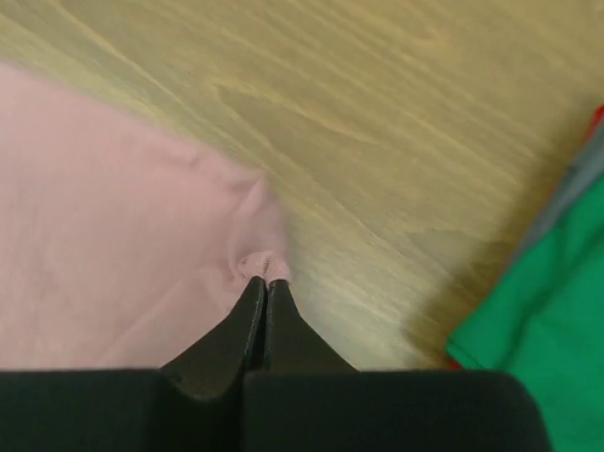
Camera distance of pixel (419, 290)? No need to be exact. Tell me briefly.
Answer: Pixel (419, 290) sits about 26 cm away.
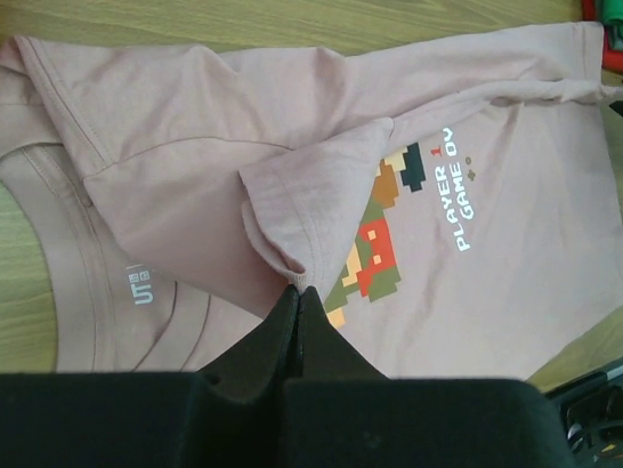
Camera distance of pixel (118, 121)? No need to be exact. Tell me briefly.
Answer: Pixel (118, 121) sits about 25 cm away.
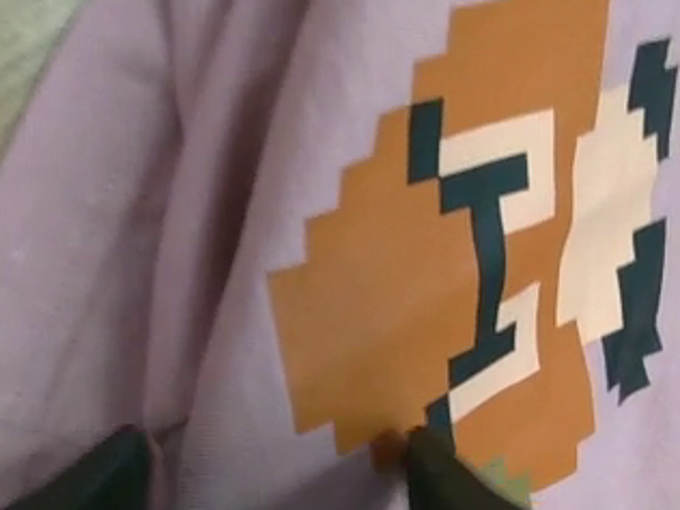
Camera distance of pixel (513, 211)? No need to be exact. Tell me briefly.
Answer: Pixel (513, 211) sits about 16 cm away.
